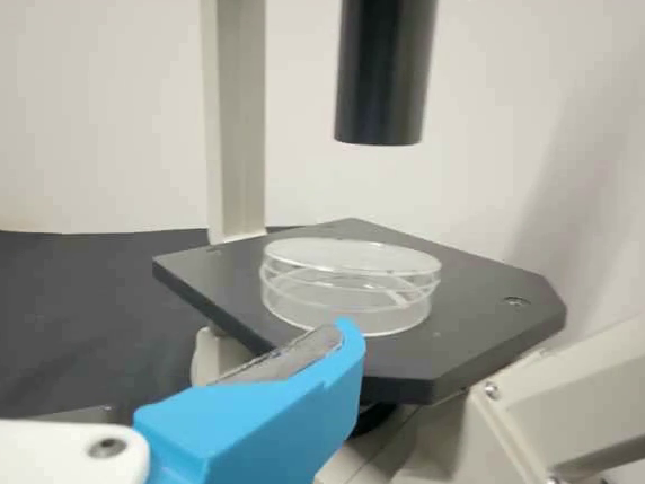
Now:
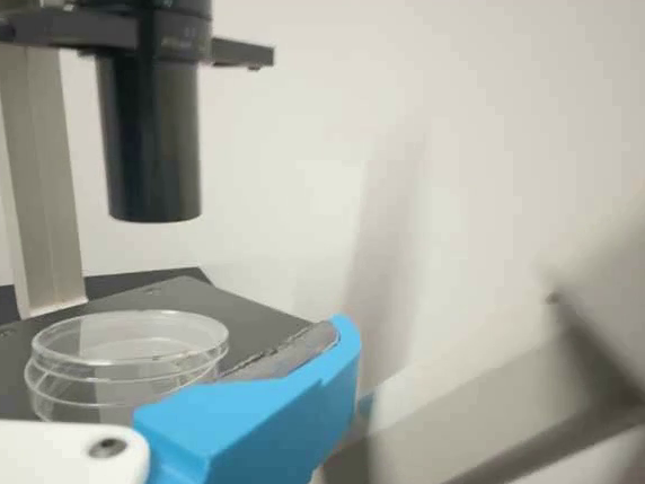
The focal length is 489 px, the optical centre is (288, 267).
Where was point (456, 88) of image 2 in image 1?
out of view
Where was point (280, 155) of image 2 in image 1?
[445, 104]
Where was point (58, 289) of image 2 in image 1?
[245, 222]
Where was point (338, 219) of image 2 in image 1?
[514, 169]
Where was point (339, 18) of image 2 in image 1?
out of view
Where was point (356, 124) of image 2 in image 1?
[550, 66]
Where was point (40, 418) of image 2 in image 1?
[276, 316]
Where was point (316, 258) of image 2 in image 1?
[480, 211]
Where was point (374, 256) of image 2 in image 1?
[558, 207]
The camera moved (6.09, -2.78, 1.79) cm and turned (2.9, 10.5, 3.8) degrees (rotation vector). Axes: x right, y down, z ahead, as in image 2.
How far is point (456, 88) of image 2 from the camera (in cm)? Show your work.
In image 1: out of view, so can't triangulate
Depth by eye ~ 32.0 cm
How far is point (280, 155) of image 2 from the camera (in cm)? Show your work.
In image 1: (445, 104)
Lens distortion: small
Corrected for the turn = (445, 104) rotated by (-2.9, -10.5, -3.8) degrees = (339, 130)
Disparity in x = 339 - 280 = 59 px
Pixels from centre = 339 - 288 = 51 px
Depth = (focal length * move right - pixels from centre * move ahead) / disparity = (489 * 6.09 - 51 * 1.79) / 59 = (2978.01 - 91.29) / 59 = 2886.72 / 59 = 48.9 cm
